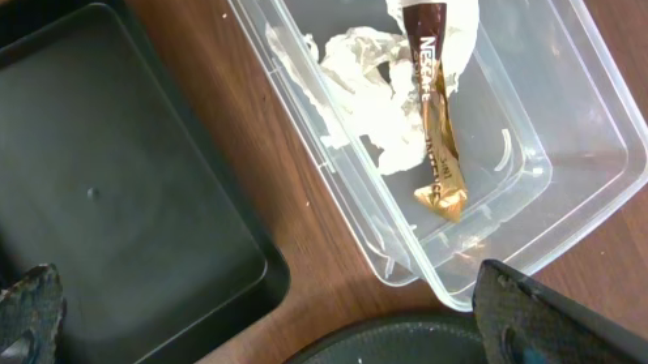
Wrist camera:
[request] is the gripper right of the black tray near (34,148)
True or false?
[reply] True
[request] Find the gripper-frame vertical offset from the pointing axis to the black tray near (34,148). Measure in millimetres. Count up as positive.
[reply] -72
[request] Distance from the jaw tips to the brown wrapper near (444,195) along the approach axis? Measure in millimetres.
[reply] 212
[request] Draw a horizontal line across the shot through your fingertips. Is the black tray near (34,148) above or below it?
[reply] Above
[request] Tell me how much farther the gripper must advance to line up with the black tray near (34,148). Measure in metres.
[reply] 0.202
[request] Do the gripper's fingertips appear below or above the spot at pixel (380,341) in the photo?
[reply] Above
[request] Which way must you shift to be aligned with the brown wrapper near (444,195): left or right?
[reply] right
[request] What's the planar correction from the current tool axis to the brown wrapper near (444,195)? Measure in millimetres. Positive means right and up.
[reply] (137, -119)
